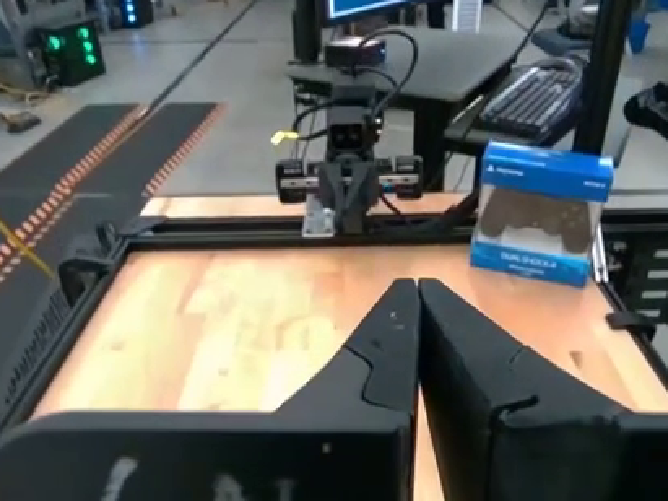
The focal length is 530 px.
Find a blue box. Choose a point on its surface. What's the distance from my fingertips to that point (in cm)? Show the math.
Where the fingertips would meet: pixel (415, 305), depth ≈ 11.0 cm
Blue box: pixel (545, 184), depth ≈ 72.3 cm
Ahead = object depth - fingertip depth = 72.3 - 11.0 = 61.3 cm
Right of the fingertips ≈ 23.5 cm
Down from the fingertips ≈ -5.9 cm
Total distance = sqrt(ahead^2 + right^2 + down^2) = sqrt(61.3^2 + 23.5^2 + (-5.9)^2) = 65.9 cm
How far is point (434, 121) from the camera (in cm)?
113.3
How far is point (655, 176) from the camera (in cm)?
288.5
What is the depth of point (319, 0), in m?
1.06
